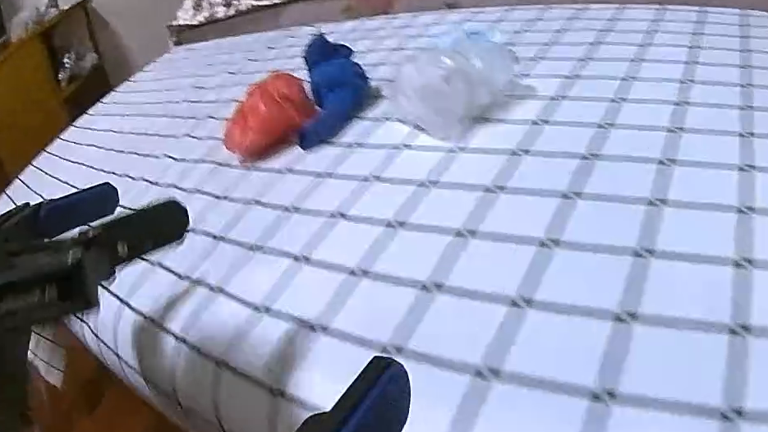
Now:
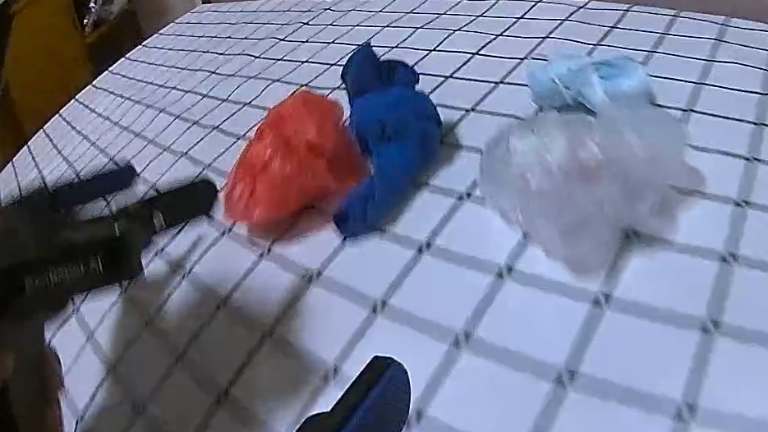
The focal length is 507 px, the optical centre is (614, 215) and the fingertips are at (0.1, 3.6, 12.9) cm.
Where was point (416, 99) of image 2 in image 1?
[353, 66]
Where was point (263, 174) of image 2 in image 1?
[252, 114]
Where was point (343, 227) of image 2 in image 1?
[303, 143]
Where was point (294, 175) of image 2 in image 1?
[274, 113]
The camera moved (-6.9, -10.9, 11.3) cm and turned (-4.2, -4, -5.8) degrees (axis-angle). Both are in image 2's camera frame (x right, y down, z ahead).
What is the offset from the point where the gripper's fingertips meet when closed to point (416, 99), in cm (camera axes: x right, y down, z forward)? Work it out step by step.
Match in image 1: (353, 66)
Lens distortion: too large to triangulate
Depth by eye ≈ 26.1 cm
Right of the camera ≈ -11.1 cm
Down from the camera ≈ -6.4 cm
From the fingertips = (right, down, depth) - fingertips = (-11.1, -6.4, 26.1) - (0.1, 3.6, 12.9) = (-11.2, -10.0, 13.2) cm
Would closing now pinch that exact spot? no
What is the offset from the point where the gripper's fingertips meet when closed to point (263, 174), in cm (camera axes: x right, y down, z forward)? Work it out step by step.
Match in image 1: (252, 114)
Lens distortion: too large to triangulate
Depth by eye ≈ 21.8 cm
Right of the camera ≈ -18.4 cm
Down from the camera ≈ -2.1 cm
From the fingertips = (right, down, depth) - fingertips = (-18.4, -2.1, 21.8) - (0.1, 3.6, 12.9) = (-18.5, -5.7, 8.9) cm
Would closing now pinch that exact spot? no
